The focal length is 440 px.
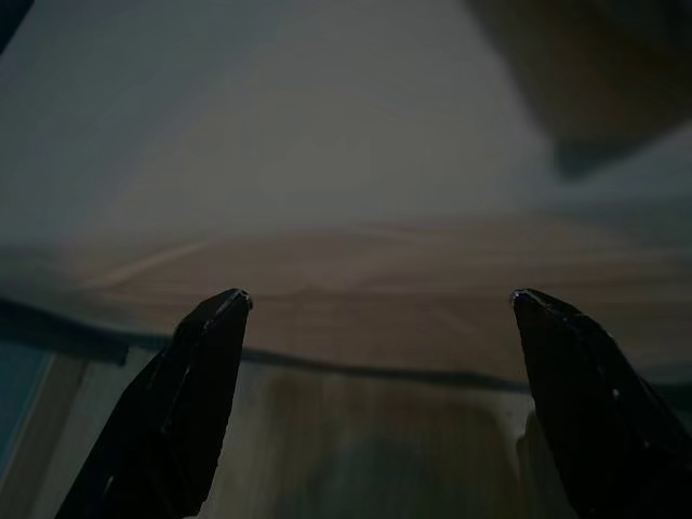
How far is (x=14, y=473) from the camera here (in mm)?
699

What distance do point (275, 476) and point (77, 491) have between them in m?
0.656

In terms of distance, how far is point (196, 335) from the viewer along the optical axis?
84 millimetres

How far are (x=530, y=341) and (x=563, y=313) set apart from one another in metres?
0.014

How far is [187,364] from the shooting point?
3.03 inches

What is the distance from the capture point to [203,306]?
9.7 cm

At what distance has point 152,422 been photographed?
2.65 inches

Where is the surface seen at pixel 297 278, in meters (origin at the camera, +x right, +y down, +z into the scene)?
(-0.039, 0.014, 0.322)

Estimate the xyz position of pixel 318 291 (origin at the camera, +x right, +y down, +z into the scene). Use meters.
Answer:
(-0.025, 0.025, 0.335)

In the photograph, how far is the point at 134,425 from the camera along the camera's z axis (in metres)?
0.067

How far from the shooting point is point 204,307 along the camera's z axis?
0.314 ft

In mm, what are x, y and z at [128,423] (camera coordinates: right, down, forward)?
(-35, 26, 68)

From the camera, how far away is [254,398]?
0.699m

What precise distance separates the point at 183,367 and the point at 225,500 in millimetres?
680

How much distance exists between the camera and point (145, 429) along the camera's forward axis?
6.6 centimetres
